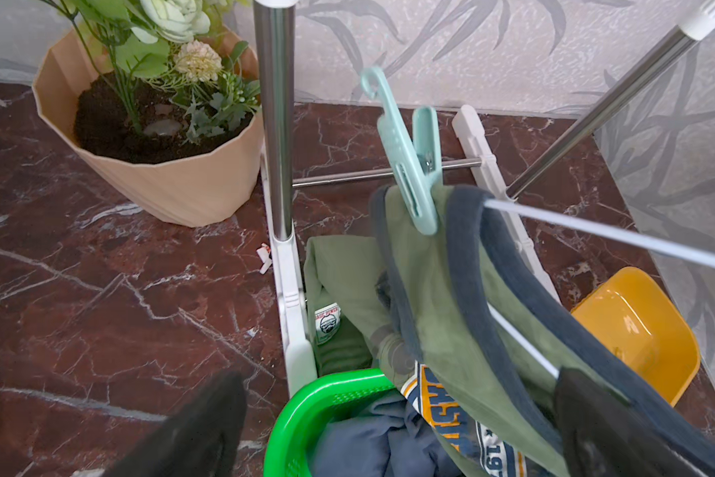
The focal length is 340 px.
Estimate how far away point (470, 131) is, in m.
0.639
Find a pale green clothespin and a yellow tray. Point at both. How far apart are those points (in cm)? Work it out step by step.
Pale green clothespin: pixel (416, 160), depth ≈ 15.7 cm
Yellow tray: pixel (628, 312), depth ≈ 59.0 cm
Gap across the image ≈ 44.2 cm
Depth gap = 59.0 - 15.7 = 43.3 cm
Distance = sqrt(gap across the image^2 + depth gap^2) = sqrt(44.2^2 + 43.3^2) = 61.9 cm
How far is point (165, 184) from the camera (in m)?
0.331
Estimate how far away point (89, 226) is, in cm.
43.0
